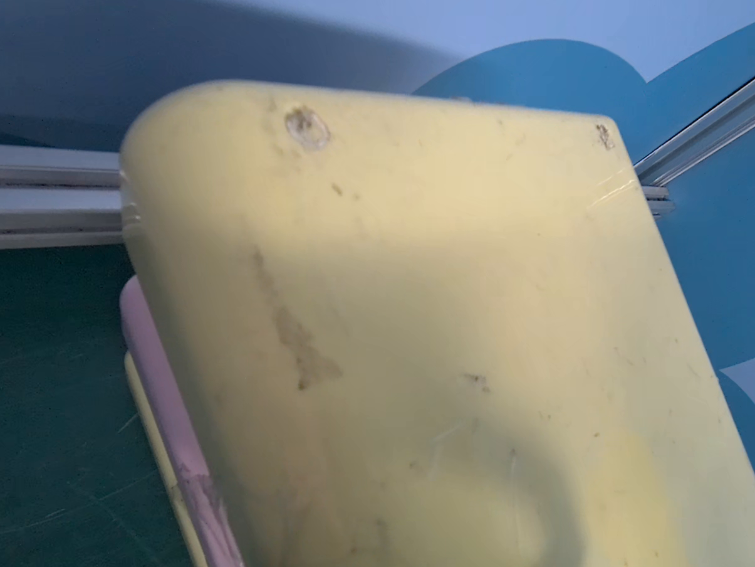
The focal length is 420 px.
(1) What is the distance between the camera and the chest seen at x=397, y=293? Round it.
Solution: about 10 centimeters
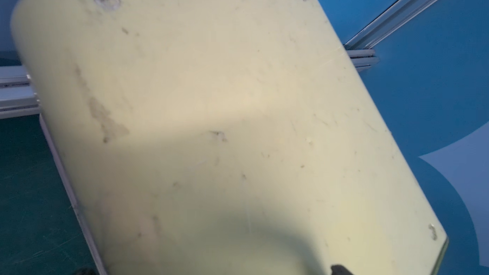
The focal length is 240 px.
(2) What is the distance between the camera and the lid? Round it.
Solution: about 10 centimeters
